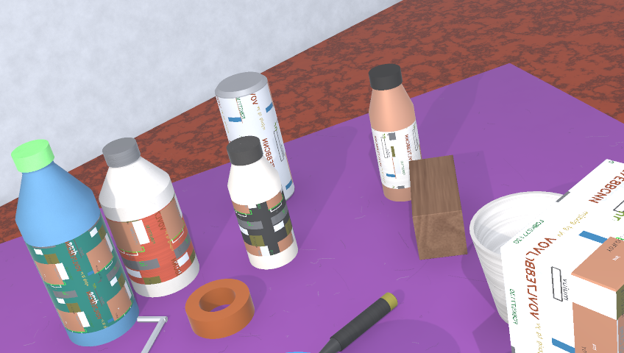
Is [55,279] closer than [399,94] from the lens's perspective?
Yes

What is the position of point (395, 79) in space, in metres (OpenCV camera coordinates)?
(0.076, -0.089, 0.745)

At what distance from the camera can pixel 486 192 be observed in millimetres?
784

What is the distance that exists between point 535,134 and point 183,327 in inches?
16.47

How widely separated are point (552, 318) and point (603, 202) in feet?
0.235

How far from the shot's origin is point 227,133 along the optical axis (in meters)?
0.809

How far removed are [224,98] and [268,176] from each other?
0.111 metres

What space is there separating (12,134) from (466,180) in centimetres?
235.4

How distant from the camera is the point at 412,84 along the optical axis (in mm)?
3046

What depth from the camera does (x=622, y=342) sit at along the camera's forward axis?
16.01 inches

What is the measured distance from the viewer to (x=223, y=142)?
2.954 metres

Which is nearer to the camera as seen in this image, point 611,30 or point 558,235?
point 558,235

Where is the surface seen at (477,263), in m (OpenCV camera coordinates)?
(0.141, 0.074, 0.693)

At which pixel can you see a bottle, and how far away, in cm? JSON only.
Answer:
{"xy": [72, 248], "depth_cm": 65.6}

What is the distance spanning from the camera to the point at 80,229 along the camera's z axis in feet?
2.148

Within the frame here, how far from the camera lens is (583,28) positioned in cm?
317.4

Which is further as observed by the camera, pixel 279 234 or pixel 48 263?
pixel 279 234

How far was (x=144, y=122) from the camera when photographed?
315.8cm
